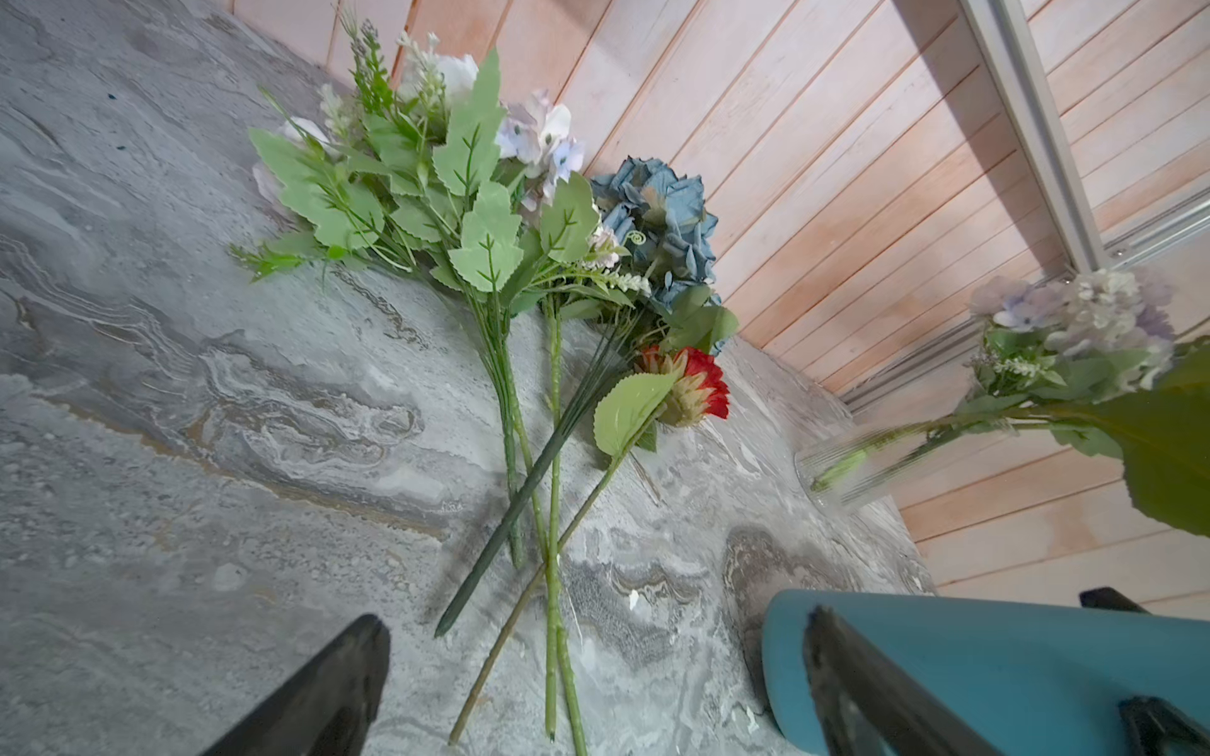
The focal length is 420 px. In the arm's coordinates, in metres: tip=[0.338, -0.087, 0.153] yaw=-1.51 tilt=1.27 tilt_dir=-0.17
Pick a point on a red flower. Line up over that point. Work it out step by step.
Red flower: at (699, 397)
Where the gripper would land: (395, 714)
Gap right in the image ≈ 0.174 m
Gap up in the image ≈ 0.209 m
Image right, in the arm's axes = (cos(yaw), sin(yaw)) = (cos(-1.51), sin(-1.51)) = (0.061, -0.998)
Image up, in the arm's axes = (-sin(yaw), cos(yaw)) = (0.998, 0.061)
Move = gap right · image right + gap up · image up = 0.174 · (0.061, -0.998) + 0.209 · (0.998, 0.061) = (0.219, -0.161) m
New position = tip + move = (0.338, -0.087) + (0.219, -0.161) = (0.557, -0.248) m
Distance to move = √(0.219² + (-0.161)²) = 0.272 m
Lined up already (within 0.02 m)? 0.272 ≥ 0.02, so no
